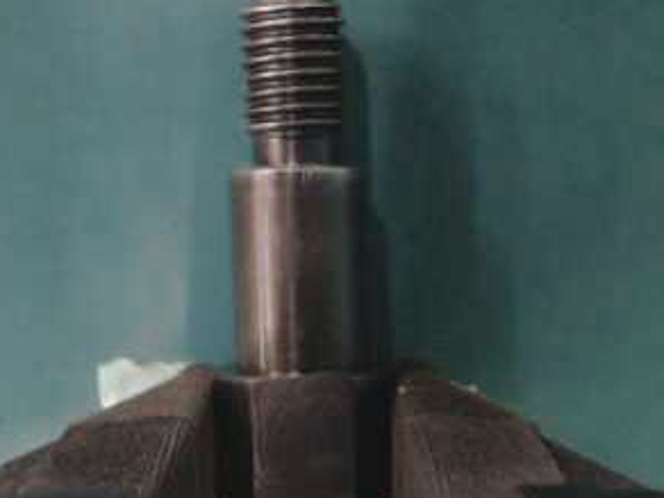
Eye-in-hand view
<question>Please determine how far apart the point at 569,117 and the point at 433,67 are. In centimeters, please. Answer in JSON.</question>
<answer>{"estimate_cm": 1.7}</answer>
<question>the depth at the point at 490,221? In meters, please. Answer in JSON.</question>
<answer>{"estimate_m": 0.171}</answer>
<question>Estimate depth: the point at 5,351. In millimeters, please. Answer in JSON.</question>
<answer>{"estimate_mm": 170}</answer>
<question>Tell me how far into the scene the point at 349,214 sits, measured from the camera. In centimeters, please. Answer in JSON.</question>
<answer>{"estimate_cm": 16.0}</answer>
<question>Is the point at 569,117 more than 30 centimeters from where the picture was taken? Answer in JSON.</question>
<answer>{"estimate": false}</answer>
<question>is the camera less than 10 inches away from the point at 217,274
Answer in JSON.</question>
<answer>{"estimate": true}</answer>
